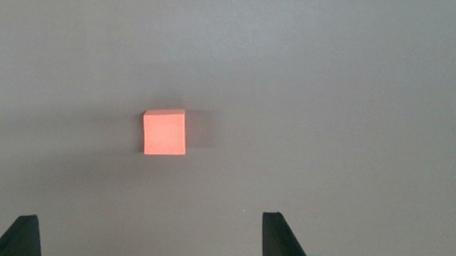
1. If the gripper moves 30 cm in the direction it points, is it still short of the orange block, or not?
Yes.
